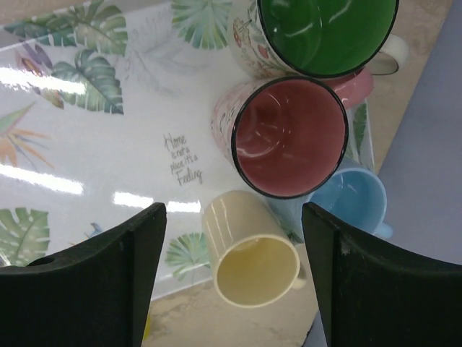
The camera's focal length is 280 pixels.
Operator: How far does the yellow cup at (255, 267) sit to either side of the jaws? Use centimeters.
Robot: About 2.3 cm right.
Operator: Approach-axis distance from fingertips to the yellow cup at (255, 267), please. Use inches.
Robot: 1.4 in.
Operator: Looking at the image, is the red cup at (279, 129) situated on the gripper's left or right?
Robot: Right, that's it.
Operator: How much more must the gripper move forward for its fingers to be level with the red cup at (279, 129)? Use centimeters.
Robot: About 14.7 cm.
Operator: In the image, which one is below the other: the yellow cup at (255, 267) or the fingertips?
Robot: The yellow cup at (255, 267) appears below the fingertips in the image.
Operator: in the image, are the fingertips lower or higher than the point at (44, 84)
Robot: The fingertips are lower in the image.
